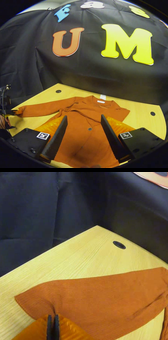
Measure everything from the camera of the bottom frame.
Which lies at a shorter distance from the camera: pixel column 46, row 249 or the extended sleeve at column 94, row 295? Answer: the extended sleeve at column 94, row 295
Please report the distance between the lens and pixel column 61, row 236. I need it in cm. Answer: roughly 63.0 cm
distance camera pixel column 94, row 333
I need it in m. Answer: roughly 0.146 m
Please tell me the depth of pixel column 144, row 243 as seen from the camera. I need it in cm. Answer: roughly 52.3 cm
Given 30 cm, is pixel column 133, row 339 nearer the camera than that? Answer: yes
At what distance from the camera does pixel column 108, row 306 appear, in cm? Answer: roughly 19.8 cm
